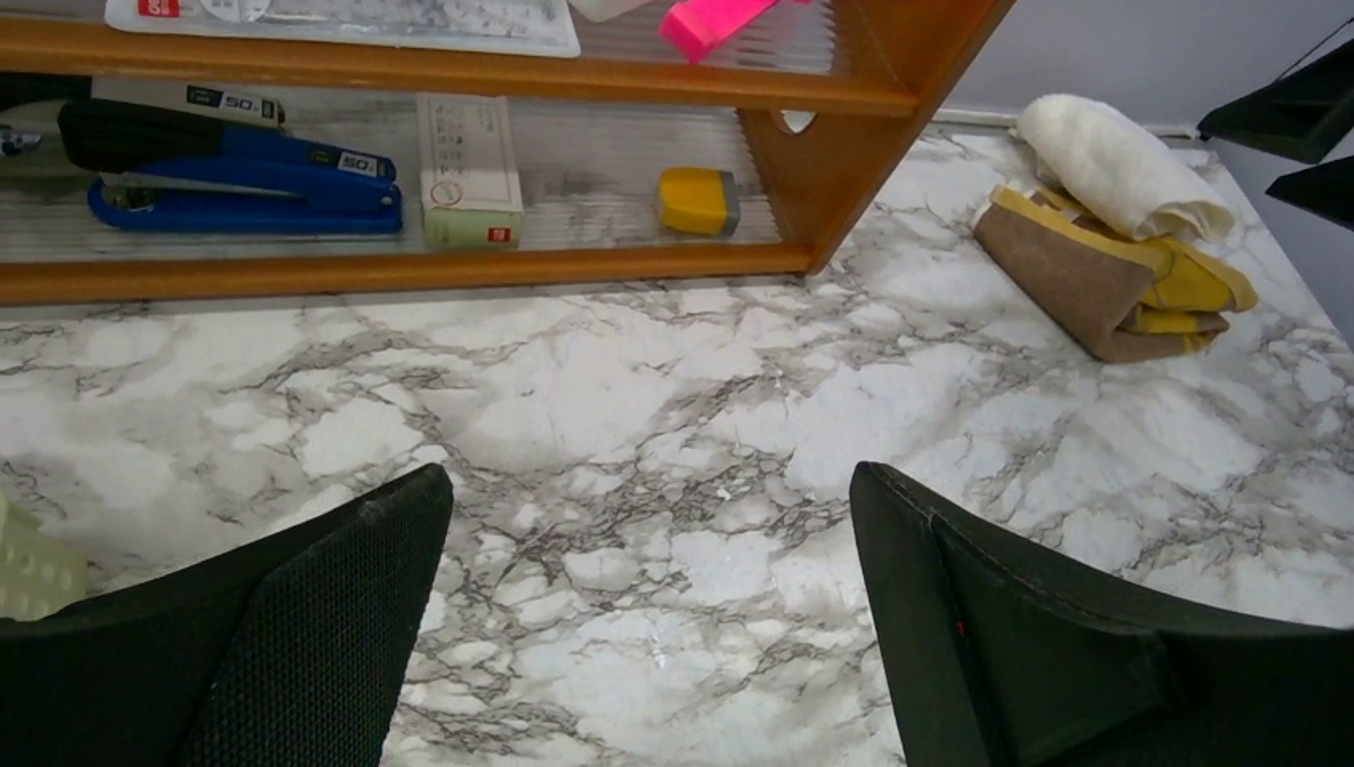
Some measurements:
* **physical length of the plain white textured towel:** 17 cm.
